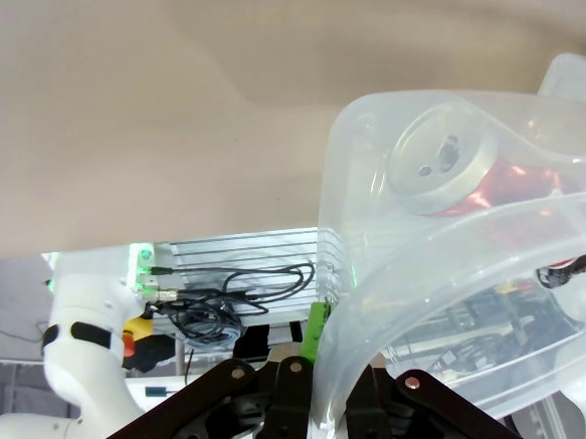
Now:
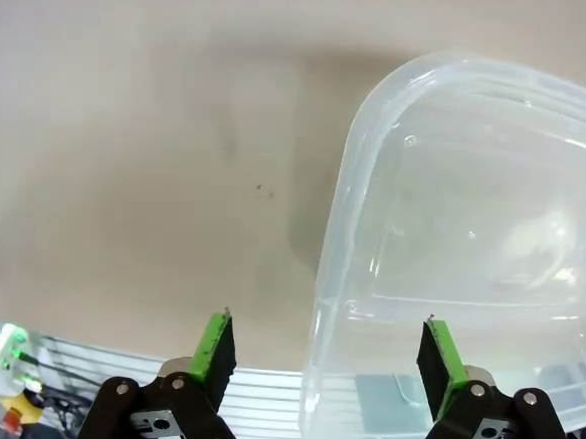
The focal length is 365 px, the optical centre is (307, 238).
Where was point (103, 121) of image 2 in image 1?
[398, 51]
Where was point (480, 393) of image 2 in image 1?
on the gripper
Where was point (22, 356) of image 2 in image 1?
[153, 270]
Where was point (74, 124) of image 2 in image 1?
[372, 51]
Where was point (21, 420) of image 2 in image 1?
[134, 338]
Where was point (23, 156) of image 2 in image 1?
[306, 75]
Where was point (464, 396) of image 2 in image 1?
on the gripper
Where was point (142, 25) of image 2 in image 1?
out of view
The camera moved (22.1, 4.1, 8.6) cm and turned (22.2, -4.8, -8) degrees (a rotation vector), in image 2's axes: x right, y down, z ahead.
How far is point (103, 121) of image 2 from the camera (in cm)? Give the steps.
Same point in image 1: (398, 51)
Lens distortion: too large to triangulate
Depth ≈ 18.2 cm
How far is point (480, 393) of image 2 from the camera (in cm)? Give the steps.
Same point in image 1: it moves with the camera, so can't triangulate
Depth ≈ 9.2 cm
